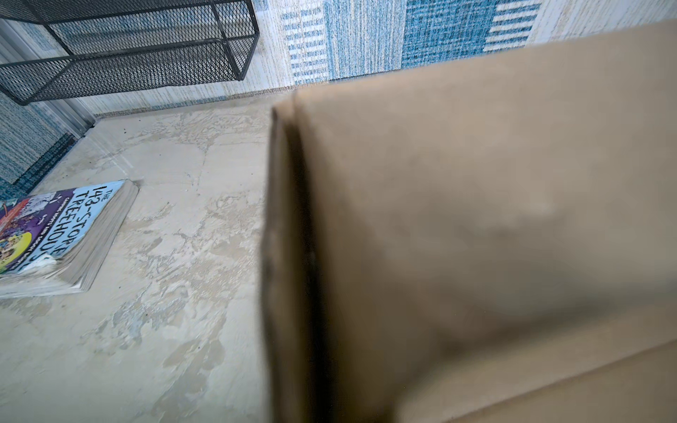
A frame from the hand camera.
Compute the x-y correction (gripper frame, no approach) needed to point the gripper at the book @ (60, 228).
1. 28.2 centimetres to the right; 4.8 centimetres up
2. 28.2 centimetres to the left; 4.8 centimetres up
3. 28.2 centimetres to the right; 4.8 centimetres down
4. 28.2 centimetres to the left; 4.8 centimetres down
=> 4. 28.2 centimetres to the left; 4.8 centimetres down
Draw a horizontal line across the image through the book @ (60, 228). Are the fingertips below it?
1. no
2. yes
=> 2. yes
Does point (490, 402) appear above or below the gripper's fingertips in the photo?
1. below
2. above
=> 1. below
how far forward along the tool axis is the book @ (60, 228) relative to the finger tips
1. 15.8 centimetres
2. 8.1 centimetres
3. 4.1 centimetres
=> 1. 15.8 centimetres
